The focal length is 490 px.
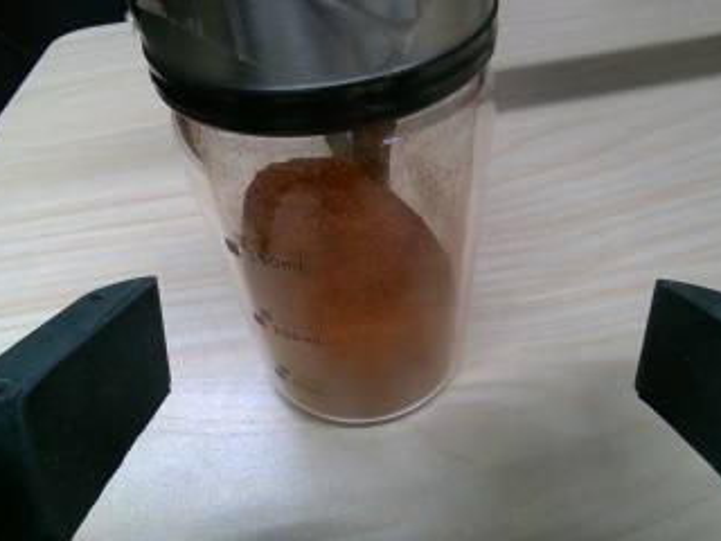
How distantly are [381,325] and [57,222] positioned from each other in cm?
17.7

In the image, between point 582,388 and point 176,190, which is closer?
point 582,388

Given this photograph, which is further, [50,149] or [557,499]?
[50,149]

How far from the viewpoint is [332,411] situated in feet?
0.453

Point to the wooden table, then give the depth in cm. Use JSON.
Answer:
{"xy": [600, 204], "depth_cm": 19.6}

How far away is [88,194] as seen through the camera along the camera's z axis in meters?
0.229

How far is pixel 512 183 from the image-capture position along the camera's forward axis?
0.694ft

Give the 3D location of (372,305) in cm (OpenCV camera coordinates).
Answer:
(0.3, 0.8, 10.8)

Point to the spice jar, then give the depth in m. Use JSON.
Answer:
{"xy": [352, 260], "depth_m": 0.099}

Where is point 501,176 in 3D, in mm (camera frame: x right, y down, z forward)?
(62, -41, 216)

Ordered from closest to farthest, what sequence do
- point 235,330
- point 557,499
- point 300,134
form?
1. point 300,134
2. point 557,499
3. point 235,330

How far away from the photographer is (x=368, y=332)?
0.114m

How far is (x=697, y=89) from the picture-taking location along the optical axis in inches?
10.02

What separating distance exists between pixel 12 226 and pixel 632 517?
10.06 inches

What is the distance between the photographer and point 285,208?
0.091 m

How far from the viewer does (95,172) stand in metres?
0.242

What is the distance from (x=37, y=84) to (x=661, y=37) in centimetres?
39.7

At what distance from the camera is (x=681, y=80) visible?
0.262 m

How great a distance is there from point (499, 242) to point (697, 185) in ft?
0.291
